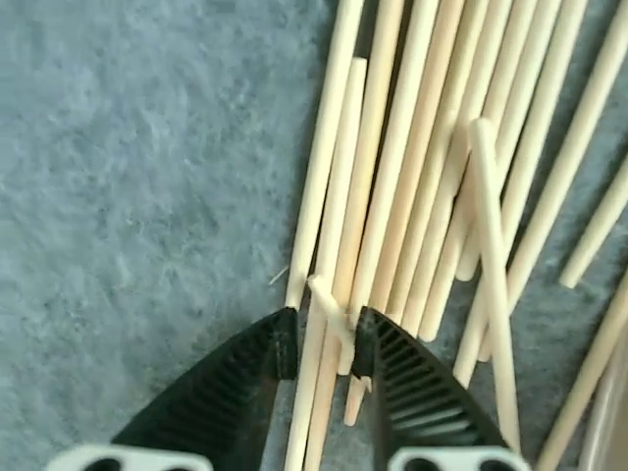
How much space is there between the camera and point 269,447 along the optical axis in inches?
5.75

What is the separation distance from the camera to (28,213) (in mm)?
117

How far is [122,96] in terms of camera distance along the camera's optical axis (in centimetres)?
11.2

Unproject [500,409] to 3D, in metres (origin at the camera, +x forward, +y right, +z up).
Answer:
(0.143, 0.056, -0.056)

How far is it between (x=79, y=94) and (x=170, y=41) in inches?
1.03

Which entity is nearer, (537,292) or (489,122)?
(489,122)

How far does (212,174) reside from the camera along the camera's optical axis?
0.119 metres

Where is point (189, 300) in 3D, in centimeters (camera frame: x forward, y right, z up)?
(12.9, -3.9, -1.9)

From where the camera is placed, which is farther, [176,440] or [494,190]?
[494,190]

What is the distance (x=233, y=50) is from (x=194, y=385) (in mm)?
80

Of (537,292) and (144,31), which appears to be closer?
(144,31)

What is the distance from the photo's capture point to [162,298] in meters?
0.128

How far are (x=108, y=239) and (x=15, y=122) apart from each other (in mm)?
36

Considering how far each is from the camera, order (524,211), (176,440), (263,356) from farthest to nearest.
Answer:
1. (524,211)
2. (263,356)
3. (176,440)

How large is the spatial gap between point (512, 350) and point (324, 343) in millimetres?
62

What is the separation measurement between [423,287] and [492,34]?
0.228ft

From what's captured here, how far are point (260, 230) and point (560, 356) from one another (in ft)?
0.348

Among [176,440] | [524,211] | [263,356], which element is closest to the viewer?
[176,440]

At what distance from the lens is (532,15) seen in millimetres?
111

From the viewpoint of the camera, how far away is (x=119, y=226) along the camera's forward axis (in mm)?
121

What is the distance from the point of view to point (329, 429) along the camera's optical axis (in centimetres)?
14.5

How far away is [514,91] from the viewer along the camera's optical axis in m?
0.116

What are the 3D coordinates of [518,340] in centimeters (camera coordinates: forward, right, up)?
(14.2, 6.2, -3.3)
